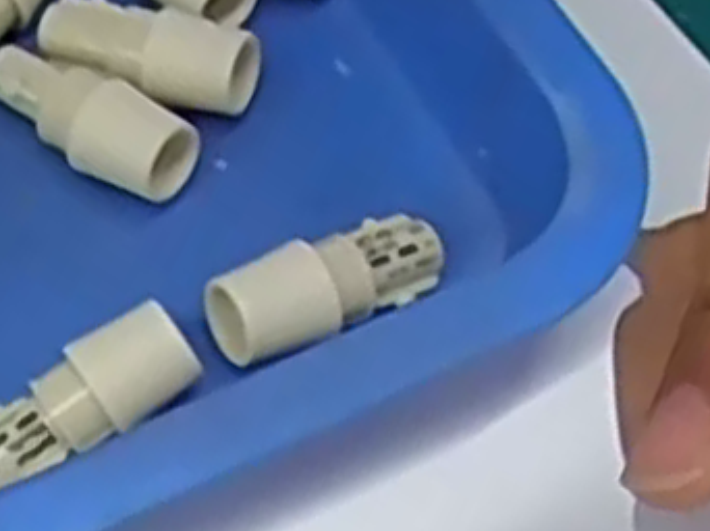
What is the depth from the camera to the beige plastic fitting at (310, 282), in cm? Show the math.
Edges: (209, 331), (438, 236)
Actual size across the view ≈ 5.6 cm
Size in pixels = √((438 − 209)² + (331 − 236)²) = 248 px
Focal length ≈ 1480 px
Distance from the camera = focal length × actual size / size in pixels = 1480 × 5.6 / 248 = 33.4 cm
